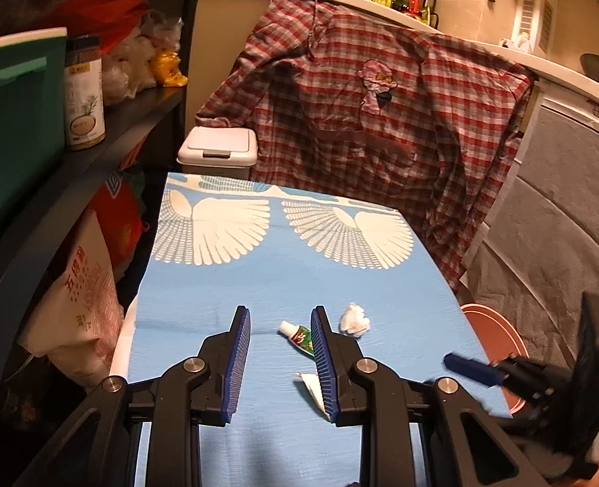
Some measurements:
**Question:** How do the bench seen at [273, 285] and the flat white wrapper seen at [309, 386] compare, which is closer to the camera?
**Answer:** the flat white wrapper

**Question:** Find the real distance, not the image one, between the bench seen at [273, 285] and the toothpaste tube seen at [298, 337].
**Answer:** 0.088 metres

**Question:** For this image, determine the depth of the toothpaste tube seen at [298, 337].
**Answer:** 0.287 metres

**Question:** Find the real distance, not the image one, between the pink bucket seen at [490, 334] and the spot at pixel [319, 185].
**Answer:** 0.659 metres

**Question:** Compared with the spot at pixel [319, 185], is the pink bucket seen at [490, 334] closer to the camera? Answer yes or no.
**Answer:** yes

**Question:** Please compare the spot at pixel [273, 41] and the spot at pixel [191, 93] and say which is nearer to the camera.
**Answer:** the spot at pixel [273, 41]

**Question:** What depth does the camera see the spot at pixel [377, 137] at?
**Answer:** 0.691 metres

**Question:** Where along the depth axis is the spot at pixel [178, 336], counting from the camera?
**Answer:** 0.258 metres

